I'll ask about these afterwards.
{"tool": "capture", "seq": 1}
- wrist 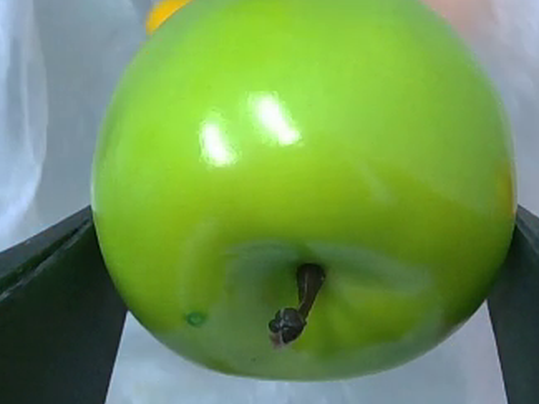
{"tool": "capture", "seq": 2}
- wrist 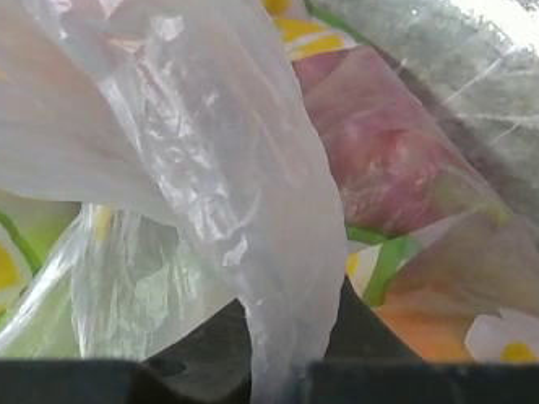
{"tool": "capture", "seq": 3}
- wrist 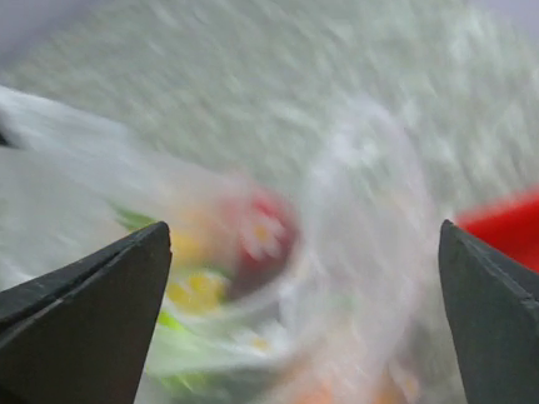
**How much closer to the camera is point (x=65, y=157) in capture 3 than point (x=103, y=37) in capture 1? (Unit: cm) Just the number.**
11.3

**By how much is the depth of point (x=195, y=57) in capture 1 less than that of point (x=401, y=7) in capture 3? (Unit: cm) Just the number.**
52.9

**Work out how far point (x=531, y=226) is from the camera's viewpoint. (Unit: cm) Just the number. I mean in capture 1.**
11.7

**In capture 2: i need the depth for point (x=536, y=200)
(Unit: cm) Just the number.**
24.8

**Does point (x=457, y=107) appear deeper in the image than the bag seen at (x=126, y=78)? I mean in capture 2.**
yes

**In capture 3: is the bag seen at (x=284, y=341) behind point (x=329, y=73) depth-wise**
no

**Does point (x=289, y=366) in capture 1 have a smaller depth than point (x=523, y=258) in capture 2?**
yes

